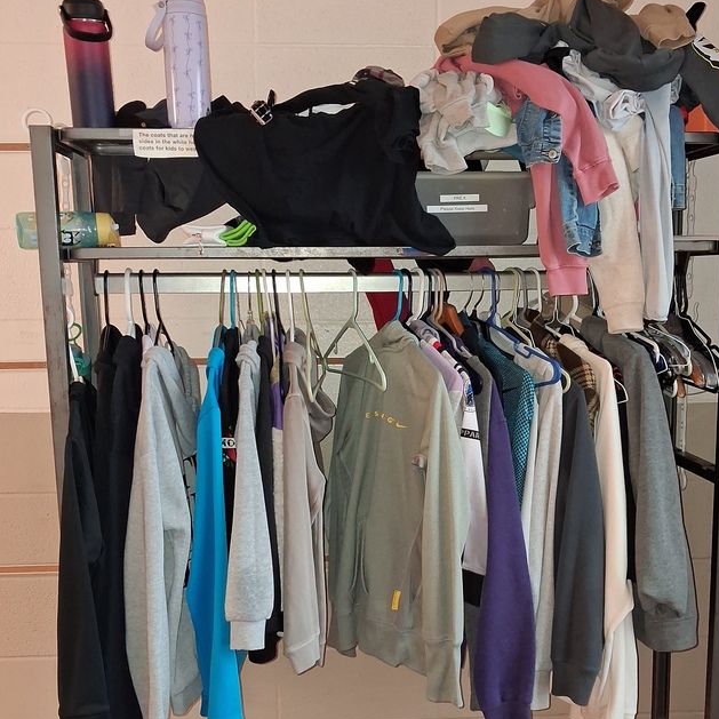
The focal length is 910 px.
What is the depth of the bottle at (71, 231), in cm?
174.9
